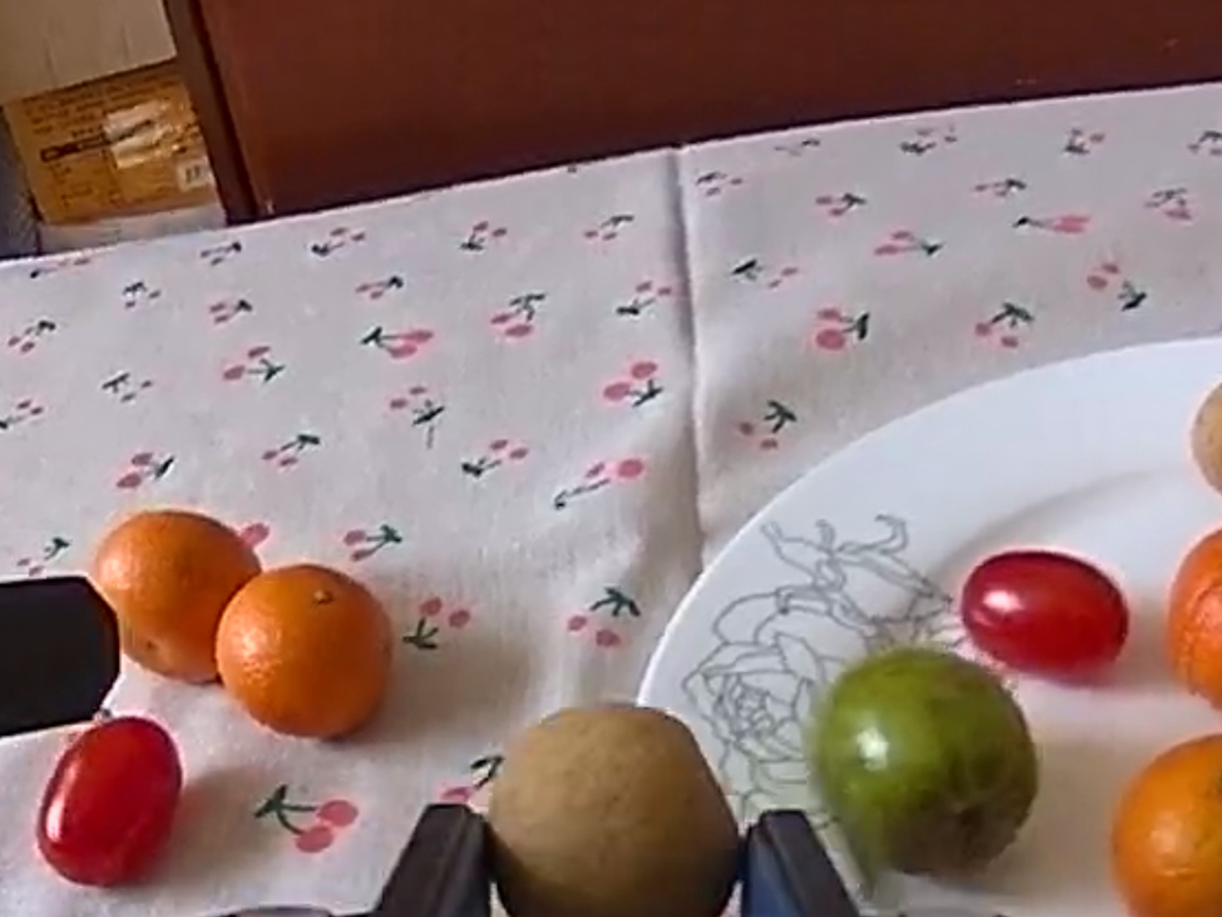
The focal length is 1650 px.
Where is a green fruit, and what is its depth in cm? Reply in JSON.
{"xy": [918, 734], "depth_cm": 21.0}
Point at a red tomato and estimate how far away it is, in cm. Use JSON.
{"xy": [107, 805], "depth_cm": 25.2}
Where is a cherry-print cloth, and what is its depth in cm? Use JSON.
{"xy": [513, 405], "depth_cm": 35.3}
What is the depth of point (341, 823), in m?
0.259
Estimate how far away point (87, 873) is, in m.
0.249
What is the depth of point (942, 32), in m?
0.441
